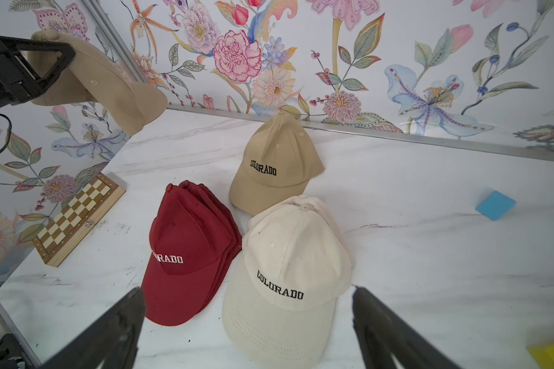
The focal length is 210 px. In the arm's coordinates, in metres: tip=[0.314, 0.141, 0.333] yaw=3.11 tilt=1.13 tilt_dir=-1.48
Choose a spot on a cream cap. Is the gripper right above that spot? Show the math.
Cream cap: pixel (283, 271)
Where the gripper would land: (295, 339)
Error right in the picture ≈ -0.003 m
Error up in the picture ≈ 0.074 m
Picture right, in the arm's axes = (cos(yaw), sin(yaw)) = (cos(3.11), sin(3.11)) = (-1.000, 0.032)
Picture up, in the arm's axes = (-sin(yaw), cos(yaw)) = (-0.032, -1.000)
Move = error right × picture right + error up × picture up = -0.003 × (-1.000, 0.032) + 0.074 × (-0.032, -1.000) = (0.001, -0.074) m
Target = tip + move = (0.314, 0.141) + (0.001, -0.074) = (0.315, 0.067) m
Length of the move = √(0.001² + (-0.074)²) = 0.074 m
Lined up (within 0.02 m)? 0.074 ≥ 0.02, so no
